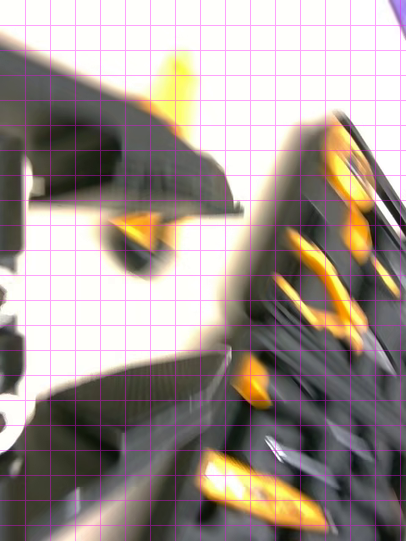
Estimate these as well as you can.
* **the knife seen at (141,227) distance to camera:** 19 centimeters.
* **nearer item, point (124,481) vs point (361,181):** Point (124,481).
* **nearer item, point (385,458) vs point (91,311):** Point (91,311).
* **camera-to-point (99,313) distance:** 17 centimeters.
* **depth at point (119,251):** 19 centimeters.
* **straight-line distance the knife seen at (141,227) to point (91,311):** 6 centimeters.
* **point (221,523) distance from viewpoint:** 18 centimeters.
